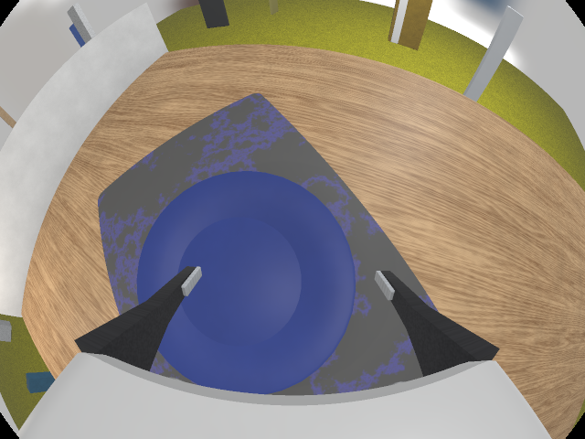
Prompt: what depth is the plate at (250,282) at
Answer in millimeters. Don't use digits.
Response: Two hundred twenty-two millimetres.

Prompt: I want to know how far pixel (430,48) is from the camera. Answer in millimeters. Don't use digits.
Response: One thousand five hundred forty-two millimetres.

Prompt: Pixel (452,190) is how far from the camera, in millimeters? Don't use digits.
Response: Two hundred fifty-three millimetres.

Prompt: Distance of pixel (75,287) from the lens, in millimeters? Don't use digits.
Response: Two hundred thirty millimetres.

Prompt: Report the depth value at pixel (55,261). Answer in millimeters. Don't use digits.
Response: Two hundred forty-nine millimetres.

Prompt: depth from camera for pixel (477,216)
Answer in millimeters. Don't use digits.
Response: Two hundred thirty-seven millimetres.

